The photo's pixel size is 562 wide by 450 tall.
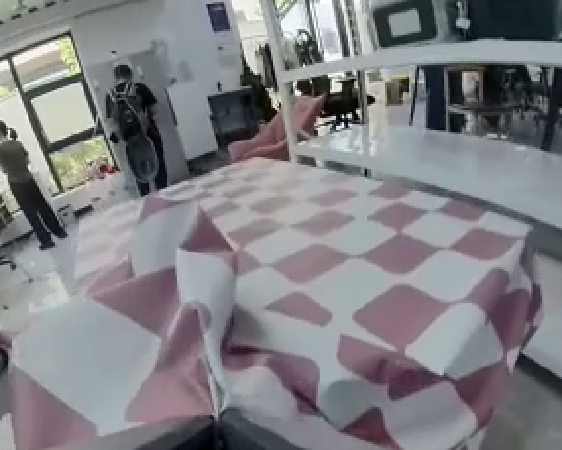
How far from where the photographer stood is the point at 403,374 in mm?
217

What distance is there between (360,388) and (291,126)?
1.50 metres

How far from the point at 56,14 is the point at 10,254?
3.20 meters

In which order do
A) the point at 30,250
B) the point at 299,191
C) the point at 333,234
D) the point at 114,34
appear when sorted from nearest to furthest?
the point at 333,234 < the point at 299,191 < the point at 30,250 < the point at 114,34

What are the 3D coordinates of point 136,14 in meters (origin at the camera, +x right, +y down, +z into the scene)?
(-1.837, -2.984, 3.389)

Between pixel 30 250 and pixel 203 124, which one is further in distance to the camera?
pixel 203 124

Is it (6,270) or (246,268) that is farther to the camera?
(6,270)

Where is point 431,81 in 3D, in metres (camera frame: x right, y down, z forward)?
(1.210, -1.139, 2.228)

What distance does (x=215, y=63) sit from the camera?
420.2 cm

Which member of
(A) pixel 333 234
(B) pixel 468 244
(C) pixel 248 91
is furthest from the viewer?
(C) pixel 248 91

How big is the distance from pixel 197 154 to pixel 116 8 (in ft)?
7.75

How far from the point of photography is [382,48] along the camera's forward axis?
1034 millimetres

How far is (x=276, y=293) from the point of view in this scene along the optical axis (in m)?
0.33

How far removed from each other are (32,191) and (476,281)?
3.79 metres

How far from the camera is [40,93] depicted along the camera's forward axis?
3.13 m

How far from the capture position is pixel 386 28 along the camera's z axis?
98.7cm

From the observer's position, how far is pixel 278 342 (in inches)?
10.34

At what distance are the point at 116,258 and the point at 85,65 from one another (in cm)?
413.6

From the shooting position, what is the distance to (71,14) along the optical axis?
287.7cm

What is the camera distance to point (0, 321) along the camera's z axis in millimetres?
1570

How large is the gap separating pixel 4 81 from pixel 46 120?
2.708ft

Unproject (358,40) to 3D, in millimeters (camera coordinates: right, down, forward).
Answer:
(483, -1086, 1653)

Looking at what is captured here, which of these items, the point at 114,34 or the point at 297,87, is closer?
the point at 114,34
